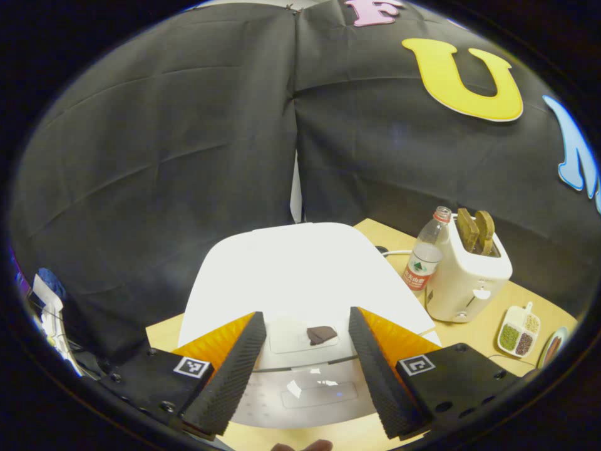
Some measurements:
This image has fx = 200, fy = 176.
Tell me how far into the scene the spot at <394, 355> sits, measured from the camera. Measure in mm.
73 millimeters
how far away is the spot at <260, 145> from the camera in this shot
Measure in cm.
66.6 centimeters
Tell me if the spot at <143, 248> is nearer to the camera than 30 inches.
Yes
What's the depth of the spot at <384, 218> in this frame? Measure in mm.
644 millimeters
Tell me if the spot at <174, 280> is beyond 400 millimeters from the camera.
Yes
